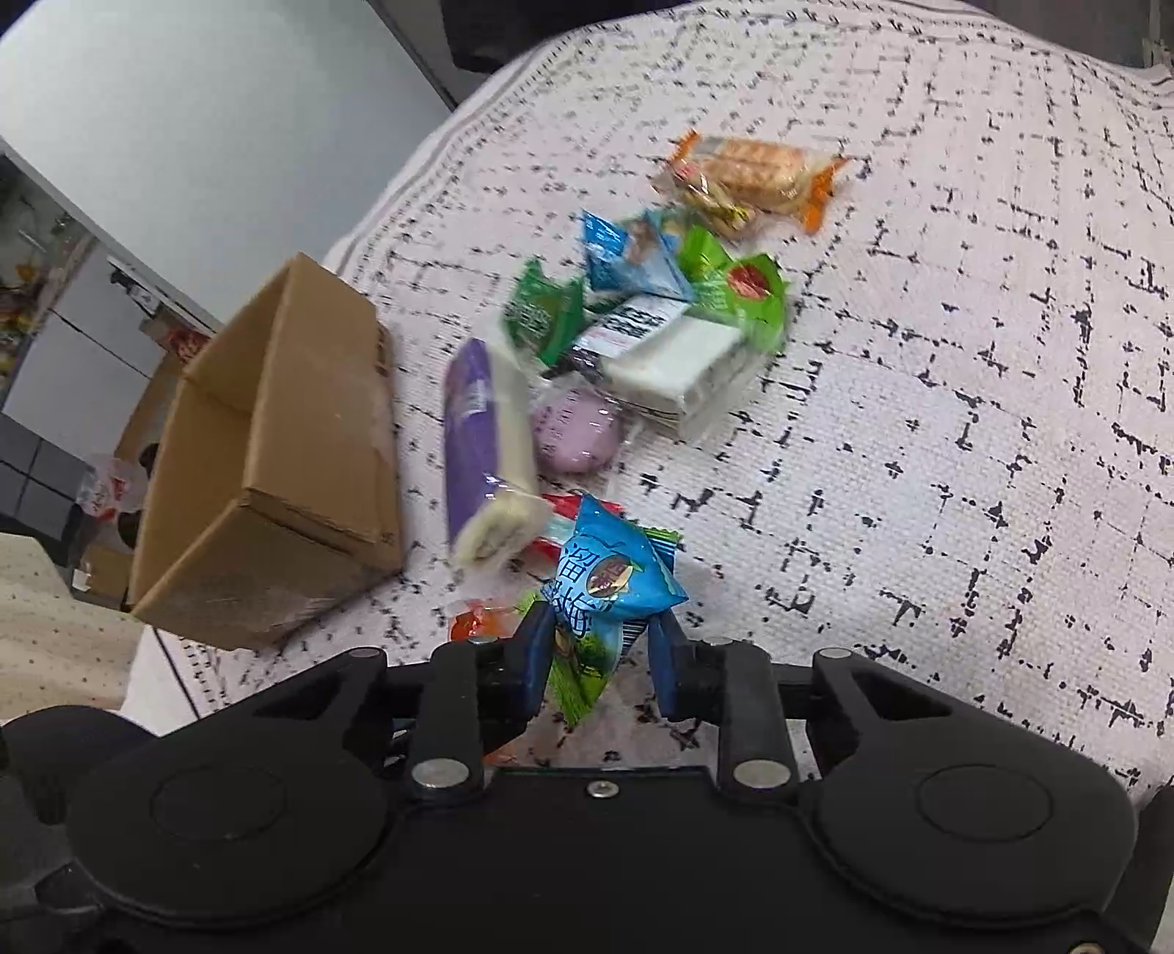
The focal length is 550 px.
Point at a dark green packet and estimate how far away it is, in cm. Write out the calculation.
Position in the image: (544, 316)
Edges: (527, 353), (560, 285)
Apparent span = √((560 − 527)² + (353 − 285)²) = 76 px
Actual span ≈ 3.8 cm
Depth = focal length × actual span / apparent span = 550 × 3.8 / 76 = 27.5 cm
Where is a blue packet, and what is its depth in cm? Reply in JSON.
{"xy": [629, 260], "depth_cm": 21.6}
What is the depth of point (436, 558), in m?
0.258
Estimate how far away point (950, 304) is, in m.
0.186
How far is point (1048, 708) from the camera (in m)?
0.124
